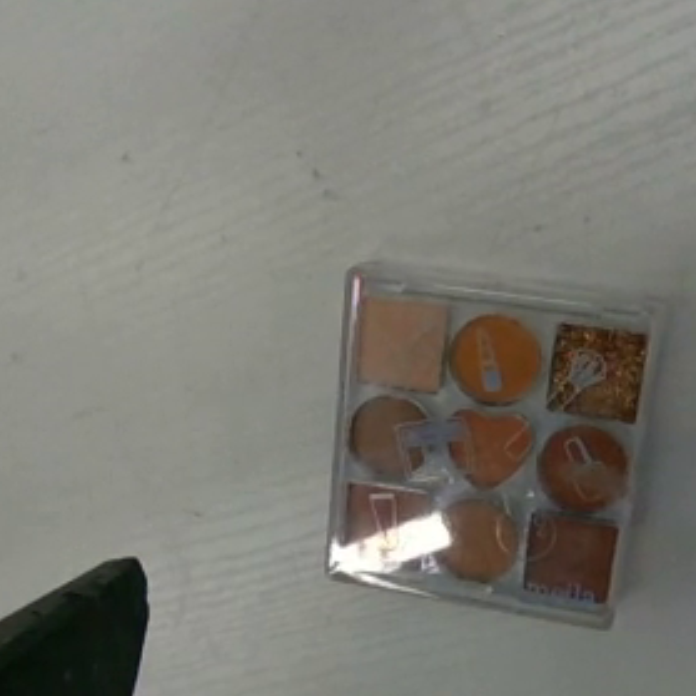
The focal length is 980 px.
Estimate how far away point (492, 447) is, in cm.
20.7
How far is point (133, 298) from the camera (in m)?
0.22
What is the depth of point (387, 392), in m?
0.21
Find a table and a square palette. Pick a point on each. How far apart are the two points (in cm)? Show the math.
Table: pixel (11, 160), depth: about 22.1 cm
Square palette: pixel (487, 445), depth: about 20.7 cm
Offset in the image plane: about 12.5 cm
Depth offset = 22.1 - 20.7 = 1.4 cm
Straight-line distance = sqrt(offset in the image plane^2 + depth offset^2) = sqrt(12.5^2 + 1.4^2) = 12.6 cm
